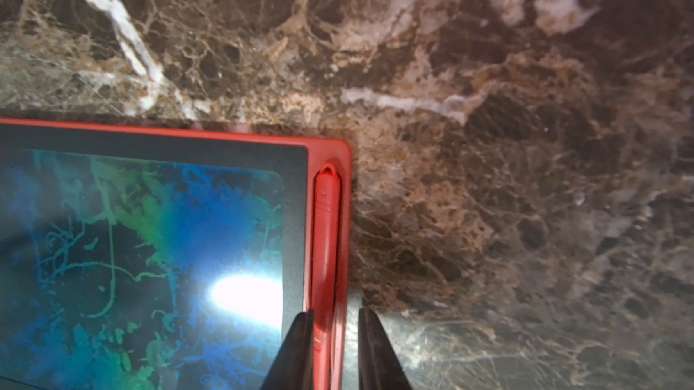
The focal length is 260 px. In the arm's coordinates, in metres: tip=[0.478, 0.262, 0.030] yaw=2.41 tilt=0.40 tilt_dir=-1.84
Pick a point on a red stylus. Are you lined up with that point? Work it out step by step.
Red stylus: pixel (324, 244)
Where the gripper would land: (335, 317)
Offset right in the image ≈ -0.004 m
Offset up in the image ≈ 0.027 m
Image right, in the arm's axes = (cos(yaw), sin(yaw)) = (cos(2.41), sin(2.41)) = (-0.744, 0.668)
Image up, in the arm's axes = (-sin(yaw), cos(yaw)) = (-0.668, -0.744)
Move = offset right × image right + offset up × image up = -0.004 × (-0.744, 0.668) + 0.027 × (-0.668, -0.744) = (-0.015, -0.023) m
Target = tip + move = (0.478, 0.262) + (-0.015, -0.023) = (0.463, 0.239) m
Distance to move = √((-0.015)² + (-0.023)²) = 0.027 m
Lined up (within 0.02 m)? 0.027 ≥ 0.02, so no
